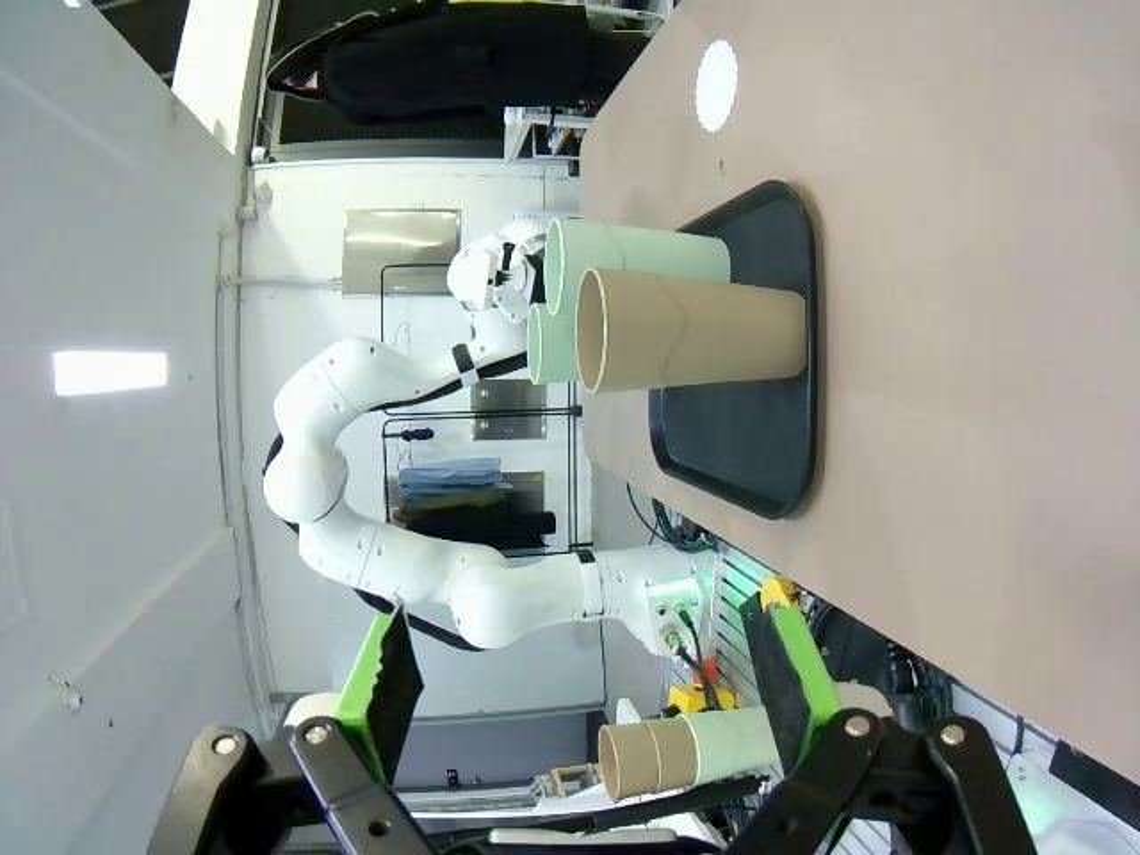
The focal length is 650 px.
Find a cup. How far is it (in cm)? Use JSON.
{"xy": [654, 330], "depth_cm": 40.3}
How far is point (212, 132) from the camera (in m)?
3.623
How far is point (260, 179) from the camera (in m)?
4.159
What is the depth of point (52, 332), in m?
1.833
